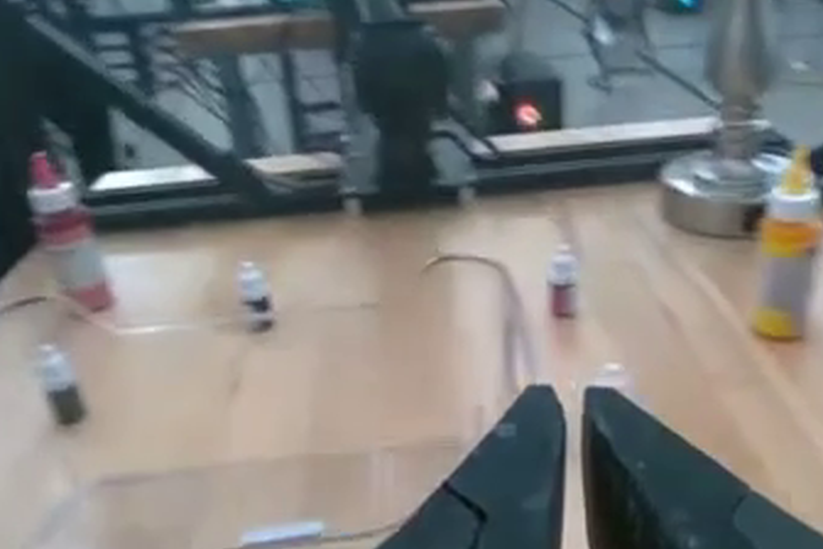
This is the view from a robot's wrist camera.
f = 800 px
- What's the depth of the yellow bottle seen at (794, 229) in this frame? Roughly is fine. Tell me briefly.
- The depth is 47cm.
- Could you work out how far sideways the hand needs to shift to line up with the yellow bottle seen at (794, 229)? Roughly is fine. Tell me briefly.
- Best guess: 16cm right.
